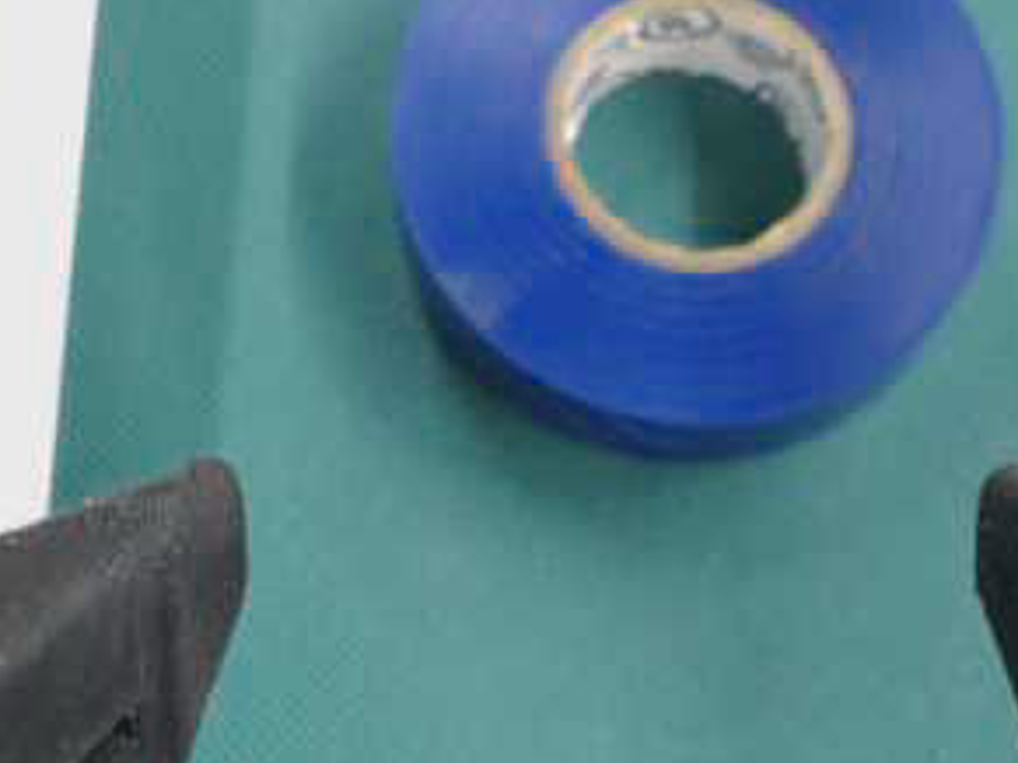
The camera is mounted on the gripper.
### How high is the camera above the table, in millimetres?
It's 261 millimetres up.

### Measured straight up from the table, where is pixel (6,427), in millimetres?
It's 43 millimetres up.

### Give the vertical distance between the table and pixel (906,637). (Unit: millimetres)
Its height is 0 millimetres.

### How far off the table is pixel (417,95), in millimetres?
It's 16 millimetres up.

